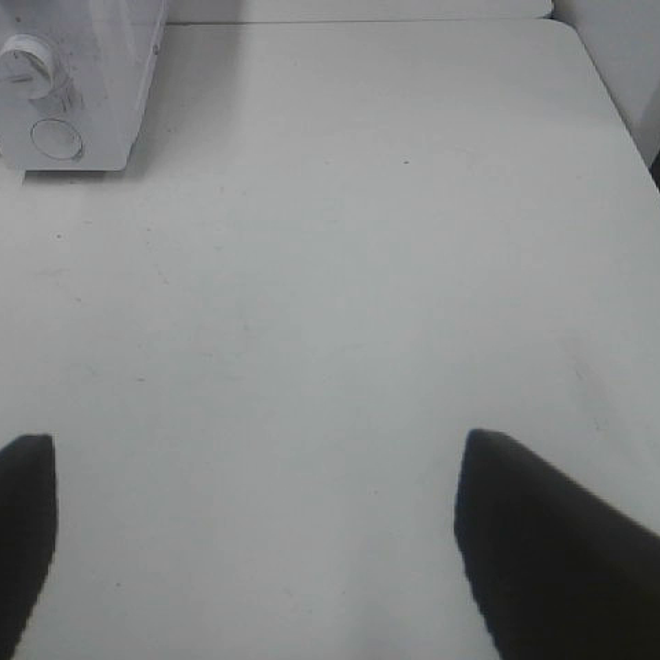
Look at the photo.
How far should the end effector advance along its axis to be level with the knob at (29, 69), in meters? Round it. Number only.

0.37

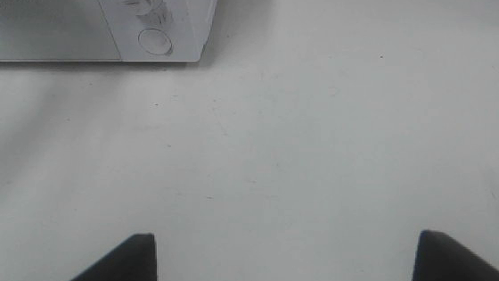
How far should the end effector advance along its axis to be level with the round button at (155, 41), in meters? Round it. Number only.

0.42

